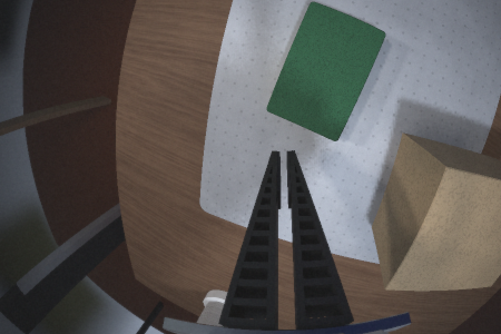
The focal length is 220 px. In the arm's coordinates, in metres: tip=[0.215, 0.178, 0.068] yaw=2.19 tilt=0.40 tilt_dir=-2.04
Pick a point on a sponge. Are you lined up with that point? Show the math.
Sponge: at (325, 70)
Spot straight below the gripper: (297, 136)
Gap right in the picture: about 0.028 m
Gap up in the picture: about 0.064 m
Picture right, in the arm's axes = (cos(yaw), sin(yaw)) = (cos(2.19), sin(2.19)) = (-0.580, 0.814)
Picture up, in the arm's axes = (-sin(yaw), cos(yaw)) = (-0.814, -0.580)
Move = gap right * picture right + gap up * picture up = 0.028 * (-0.580, 0.814) + 0.064 * (-0.814, -0.580) = (-0.068, -0.014) m
Target = tip + move = (0.215, 0.178) + (-0.068, -0.014) = (0.147, 0.164) m
Distance to move = sqrt((-0.068)^2 + (-0.014)^2) = 0.069 m
Lined up (within 0.02 m)? 0.069 >= 0.02, so no
